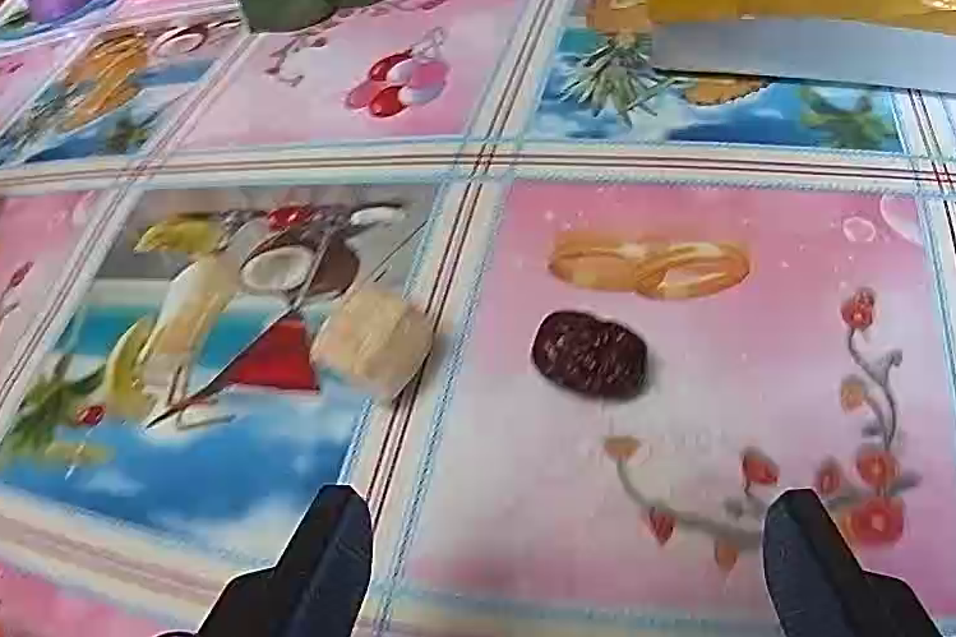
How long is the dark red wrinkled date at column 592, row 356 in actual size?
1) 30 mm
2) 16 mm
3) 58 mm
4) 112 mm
1
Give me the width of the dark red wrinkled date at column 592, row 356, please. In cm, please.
2.0 cm
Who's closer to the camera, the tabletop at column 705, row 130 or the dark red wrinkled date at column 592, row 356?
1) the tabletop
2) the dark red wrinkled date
2
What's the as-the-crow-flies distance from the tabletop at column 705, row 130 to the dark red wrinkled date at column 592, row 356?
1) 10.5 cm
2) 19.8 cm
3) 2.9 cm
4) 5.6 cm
1
